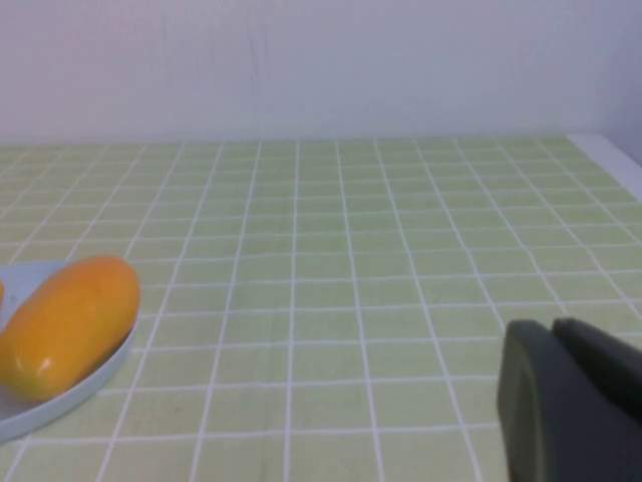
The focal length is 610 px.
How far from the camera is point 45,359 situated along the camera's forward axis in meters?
0.348

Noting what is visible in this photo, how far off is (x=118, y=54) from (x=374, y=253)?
429mm

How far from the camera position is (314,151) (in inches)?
31.29

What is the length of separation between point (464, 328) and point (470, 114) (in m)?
0.445

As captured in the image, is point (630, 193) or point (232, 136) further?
point (232, 136)

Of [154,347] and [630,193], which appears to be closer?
[154,347]

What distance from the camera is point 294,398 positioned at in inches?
14.97

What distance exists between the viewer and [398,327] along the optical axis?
1.455 feet

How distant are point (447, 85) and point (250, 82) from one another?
252mm

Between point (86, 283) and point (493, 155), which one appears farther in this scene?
point (493, 155)

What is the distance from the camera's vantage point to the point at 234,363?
0.412 metres

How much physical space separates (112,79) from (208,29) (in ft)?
0.450

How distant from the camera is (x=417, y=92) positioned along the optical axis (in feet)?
2.579

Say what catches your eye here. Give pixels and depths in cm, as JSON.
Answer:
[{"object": "pale wall", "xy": [322, 61], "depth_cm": 75.7}, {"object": "blue plate", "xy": [61, 399], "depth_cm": 35.5}, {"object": "mango", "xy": [69, 324], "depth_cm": 36.9}]

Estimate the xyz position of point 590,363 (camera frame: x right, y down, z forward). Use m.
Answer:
(0.043, 0.017, 0.098)

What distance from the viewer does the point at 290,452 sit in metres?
0.342

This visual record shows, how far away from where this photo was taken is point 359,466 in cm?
33.2

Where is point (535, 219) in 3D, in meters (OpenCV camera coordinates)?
(0.210, -0.034, 0.596)
